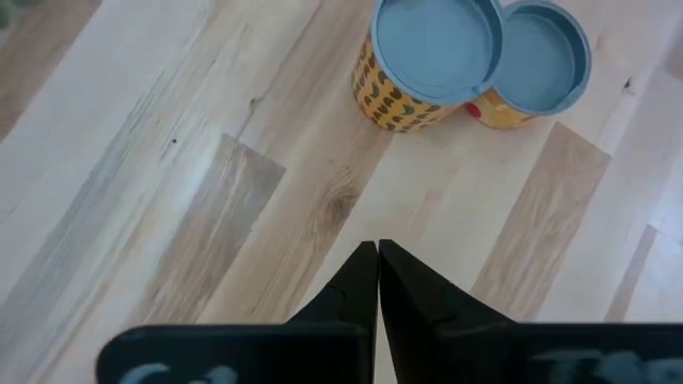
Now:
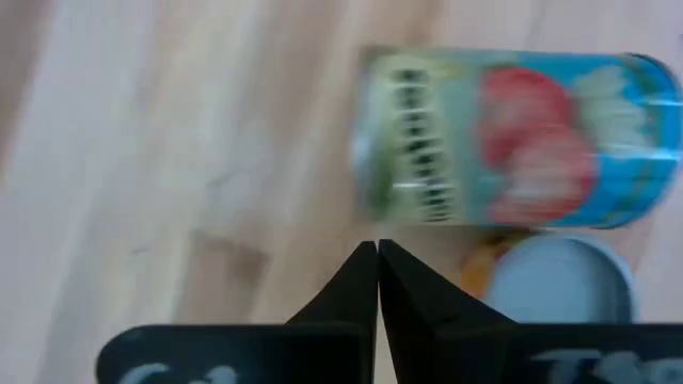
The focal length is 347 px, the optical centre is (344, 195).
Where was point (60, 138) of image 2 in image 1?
[130, 31]
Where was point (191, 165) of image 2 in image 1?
[236, 81]
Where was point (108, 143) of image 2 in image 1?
[170, 46]
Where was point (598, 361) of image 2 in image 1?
on the gripper
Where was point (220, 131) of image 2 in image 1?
[266, 61]
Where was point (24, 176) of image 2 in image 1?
[89, 54]
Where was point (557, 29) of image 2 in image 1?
hidden
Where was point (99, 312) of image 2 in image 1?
[125, 183]
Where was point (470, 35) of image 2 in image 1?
hidden
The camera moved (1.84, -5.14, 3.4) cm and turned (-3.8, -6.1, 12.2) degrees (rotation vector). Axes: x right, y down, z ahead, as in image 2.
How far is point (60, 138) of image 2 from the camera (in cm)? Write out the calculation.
In image 1: (130, 31)
Lens distortion: small
With the camera's turn undone = (130, 31) rotated by (3.8, 6.1, -12.2) degrees = (142, 58)
Shift in x = 142 - 60 = 82 px
Pixels from centre = 142 - 344 = -202 px
Depth = (focal length * move right - pixels from centre * move ahead) / shift = (347 * 1.84 - (-202) * 3.4) / 82 = (638.48 - (-686.8)) / 82 = 1325.28 / 82 = 16.2 cm
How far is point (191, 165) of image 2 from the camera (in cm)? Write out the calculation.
In image 1: (236, 81)
Lens distortion: small
With the camera's turn undone = (236, 81) rotated by (3.8, 6.1, -12.2) degrees = (250, 81)
Shift in y = 81 - 165 = -84 px
Pixels from centre = 81 - 195 = -114 px
Depth = (focal length * move down - pixels from centre * move ahead) / shift = (347 * (-5.14) - (-114) * 3.4) / (-84) = (-1783.58 - (-387.6)) / (-84) = -1395.98 / (-84) = 16.6 cm
